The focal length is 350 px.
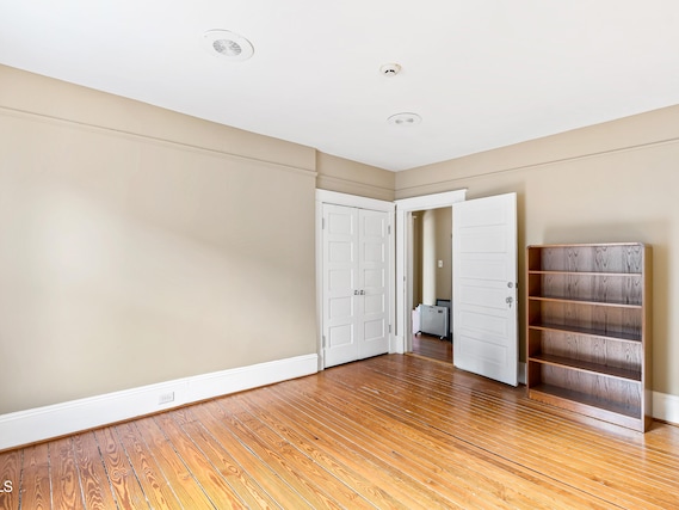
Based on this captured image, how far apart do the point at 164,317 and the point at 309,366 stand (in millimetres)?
1679

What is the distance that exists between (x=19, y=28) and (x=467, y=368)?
4.73 meters

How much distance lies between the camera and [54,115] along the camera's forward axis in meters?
2.72

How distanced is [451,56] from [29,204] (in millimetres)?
3099

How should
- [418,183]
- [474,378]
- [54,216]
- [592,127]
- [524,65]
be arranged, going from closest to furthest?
[524,65] → [54,216] → [592,127] → [474,378] → [418,183]

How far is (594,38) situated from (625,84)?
77 cm

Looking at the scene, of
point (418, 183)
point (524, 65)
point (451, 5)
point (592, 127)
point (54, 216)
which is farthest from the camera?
point (418, 183)

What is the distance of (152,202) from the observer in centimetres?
312

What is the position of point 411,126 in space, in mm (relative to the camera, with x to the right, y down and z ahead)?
(697, -1240, 3383)

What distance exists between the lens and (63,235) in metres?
2.75

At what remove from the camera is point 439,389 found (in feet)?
11.8

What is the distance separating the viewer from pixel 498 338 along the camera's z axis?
3.80m

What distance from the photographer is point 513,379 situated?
143 inches

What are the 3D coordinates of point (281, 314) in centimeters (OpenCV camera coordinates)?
(-63, 65, 389)

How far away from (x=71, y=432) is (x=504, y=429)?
10.9 ft

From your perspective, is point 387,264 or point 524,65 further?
point 387,264

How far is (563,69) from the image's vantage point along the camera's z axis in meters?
2.35

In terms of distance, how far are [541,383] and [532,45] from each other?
3042 mm

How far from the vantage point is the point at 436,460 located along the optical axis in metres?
2.34

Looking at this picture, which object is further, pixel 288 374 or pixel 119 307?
pixel 288 374

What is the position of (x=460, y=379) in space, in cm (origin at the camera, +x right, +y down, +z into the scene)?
(136, 139, 390)

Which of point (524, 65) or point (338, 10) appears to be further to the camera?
point (524, 65)

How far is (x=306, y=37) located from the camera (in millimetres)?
2104
